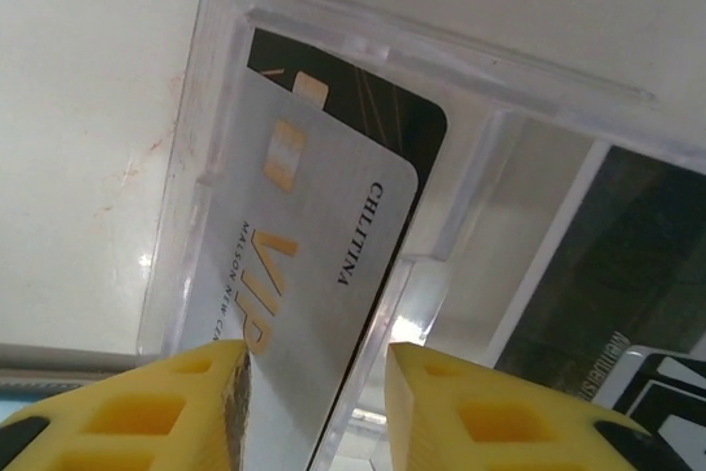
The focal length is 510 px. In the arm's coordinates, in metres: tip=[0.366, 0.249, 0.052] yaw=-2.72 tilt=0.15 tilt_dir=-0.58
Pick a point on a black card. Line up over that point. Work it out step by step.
Black card: at (398, 124)
Going straight down, the gripper lands at: (318, 365)
Offset right in the picture ~ 0.011 m
Offset up in the picture ~ 0.047 m
Picture right, in the arm's axes = (cos(yaw), sin(yaw)) = (cos(-2.72), sin(-2.72)) = (-0.912, -0.409)
Picture up, in the arm's axes = (-sin(yaw), cos(yaw)) = (0.409, -0.912)
Move = offset right * picture right + offset up * picture up = 0.011 * (-0.912, -0.409) + 0.047 * (0.409, -0.912) = (0.009, -0.047) m
Target = tip + move = (0.366, 0.249) + (0.009, -0.047) = (0.375, 0.202) m
Length of the move = sqrt(0.009**2 + (-0.047)**2) = 0.048 m
Lined up to begin with (within 0.02 m)? 0.048 >= 0.02, so no
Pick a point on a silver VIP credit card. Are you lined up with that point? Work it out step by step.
Silver VIP credit card: at (313, 247)
Going straight down, the gripper lands at: (318, 365)
Offset right in the picture ~ -0.001 m
Offset up in the picture ~ 0.024 m
Picture right, in the arm's axes = (cos(yaw), sin(yaw)) = (cos(-2.72), sin(-2.72)) = (-0.912, -0.409)
Picture up, in the arm's axes = (-sin(yaw), cos(yaw)) = (0.409, -0.912)
Move = offset right * picture right + offset up * picture up = -0.001 * (-0.912, -0.409) + 0.024 * (0.409, -0.912) = (0.011, -0.021) m
Target = tip + move = (0.366, 0.249) + (0.011, -0.021) = (0.377, 0.228) m
Length of the move = sqrt(0.011**2 + (-0.021)**2) = 0.024 m
Lined up (within 0.02 m)? 0.024 >= 0.02, so no
